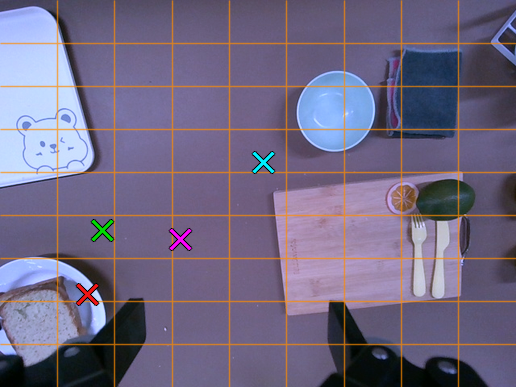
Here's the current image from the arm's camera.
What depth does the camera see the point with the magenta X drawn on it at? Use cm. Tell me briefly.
Roughly 57 cm.
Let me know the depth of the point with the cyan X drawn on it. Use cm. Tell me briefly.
Depth: 54 cm.
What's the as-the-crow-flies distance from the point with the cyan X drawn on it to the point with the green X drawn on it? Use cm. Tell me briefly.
About 32 cm.
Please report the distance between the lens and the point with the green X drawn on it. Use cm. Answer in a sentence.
I'd say 57 cm.
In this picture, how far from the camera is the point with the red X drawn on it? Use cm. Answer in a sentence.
It's roughly 57 cm from the lens.
